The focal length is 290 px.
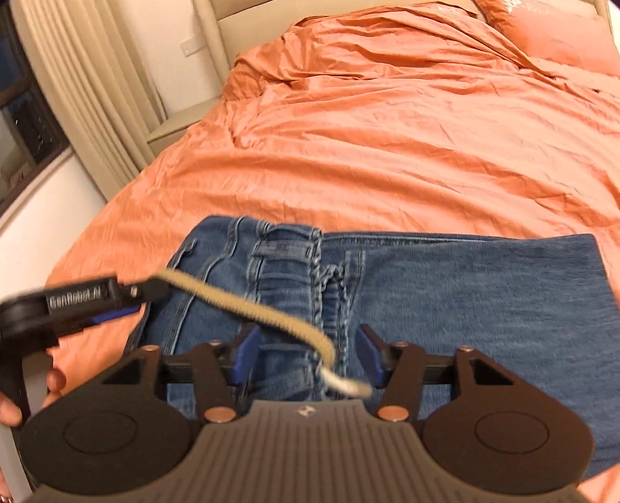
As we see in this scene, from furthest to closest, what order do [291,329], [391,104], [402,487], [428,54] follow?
[428,54]
[391,104]
[291,329]
[402,487]

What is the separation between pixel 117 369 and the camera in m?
0.067

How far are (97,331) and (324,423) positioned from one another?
1.197 feet

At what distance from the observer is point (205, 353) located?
0.084 m

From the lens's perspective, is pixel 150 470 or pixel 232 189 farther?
pixel 232 189

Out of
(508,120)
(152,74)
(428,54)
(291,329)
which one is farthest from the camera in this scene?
(152,74)

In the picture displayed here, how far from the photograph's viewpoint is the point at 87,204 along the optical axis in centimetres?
108.7

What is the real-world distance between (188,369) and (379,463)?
0.062 metres

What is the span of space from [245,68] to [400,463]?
1130 millimetres

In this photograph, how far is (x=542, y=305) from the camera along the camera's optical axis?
197mm

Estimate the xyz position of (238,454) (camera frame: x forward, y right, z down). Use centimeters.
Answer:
(4.3, -1.3, 3.7)

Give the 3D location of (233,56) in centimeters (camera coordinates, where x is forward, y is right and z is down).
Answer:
(109.6, -35.1, -89.5)

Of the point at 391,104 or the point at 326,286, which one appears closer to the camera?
the point at 326,286

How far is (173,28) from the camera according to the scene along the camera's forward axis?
1.097 meters

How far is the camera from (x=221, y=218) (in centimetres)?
30.1

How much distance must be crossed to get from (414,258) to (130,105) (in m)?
1.522

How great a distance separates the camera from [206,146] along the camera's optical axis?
590mm

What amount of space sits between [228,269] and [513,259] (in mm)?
271

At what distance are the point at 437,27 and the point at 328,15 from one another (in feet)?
1.577

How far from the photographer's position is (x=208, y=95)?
4.640 ft

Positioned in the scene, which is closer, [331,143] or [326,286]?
[326,286]

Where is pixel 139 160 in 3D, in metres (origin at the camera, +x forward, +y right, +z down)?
(1.207, -0.826, -0.448)

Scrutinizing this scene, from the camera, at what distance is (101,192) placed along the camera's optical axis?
1092mm
